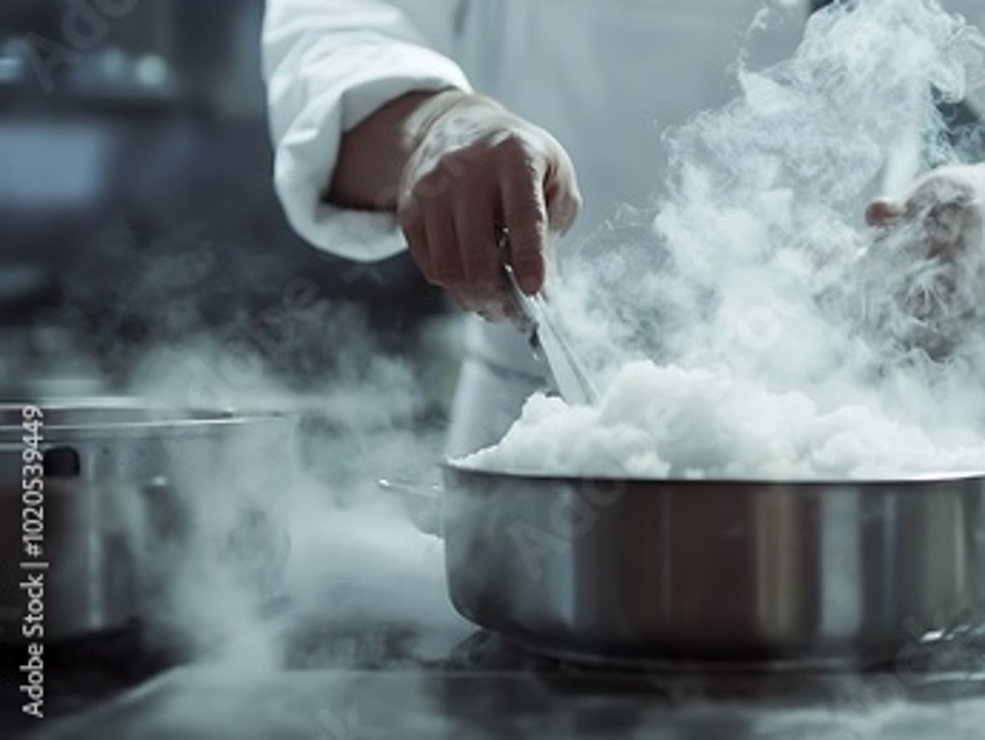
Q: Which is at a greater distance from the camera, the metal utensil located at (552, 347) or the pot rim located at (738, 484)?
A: The metal utensil
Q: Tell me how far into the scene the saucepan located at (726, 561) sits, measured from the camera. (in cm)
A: 113 centimeters
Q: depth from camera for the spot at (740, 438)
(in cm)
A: 123 centimeters
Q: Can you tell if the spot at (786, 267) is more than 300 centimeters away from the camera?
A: Nope
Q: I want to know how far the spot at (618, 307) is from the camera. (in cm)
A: 172 centimeters
